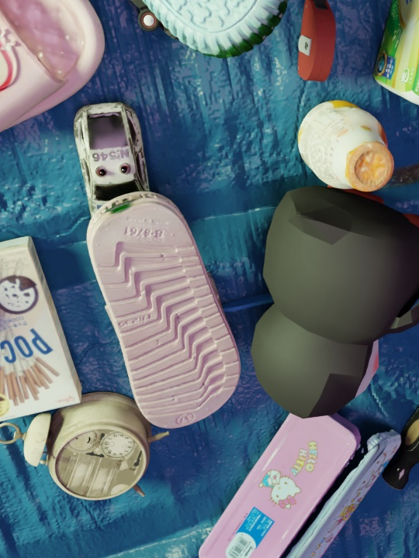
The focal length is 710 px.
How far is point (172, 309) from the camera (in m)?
0.56
